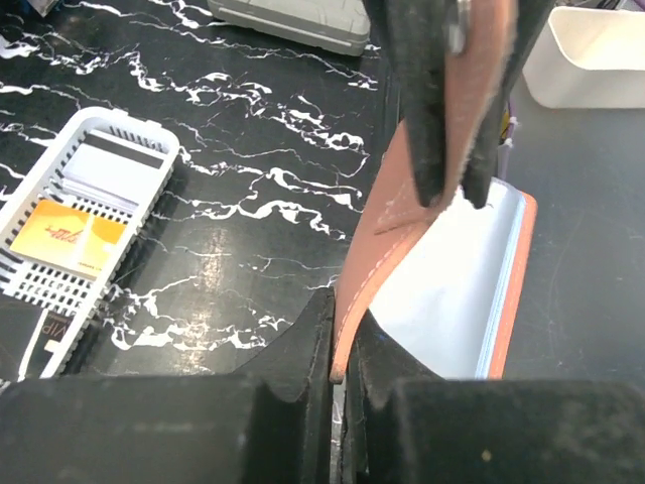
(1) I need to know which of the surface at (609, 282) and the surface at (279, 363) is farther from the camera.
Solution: surface at (609, 282)
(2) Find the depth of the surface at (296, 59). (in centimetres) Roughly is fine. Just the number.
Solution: 55
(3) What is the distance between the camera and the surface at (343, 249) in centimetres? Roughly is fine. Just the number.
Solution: 46
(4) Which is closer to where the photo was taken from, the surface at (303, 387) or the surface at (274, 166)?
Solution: surface at (303, 387)
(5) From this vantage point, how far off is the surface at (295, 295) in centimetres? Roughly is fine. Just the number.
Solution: 43
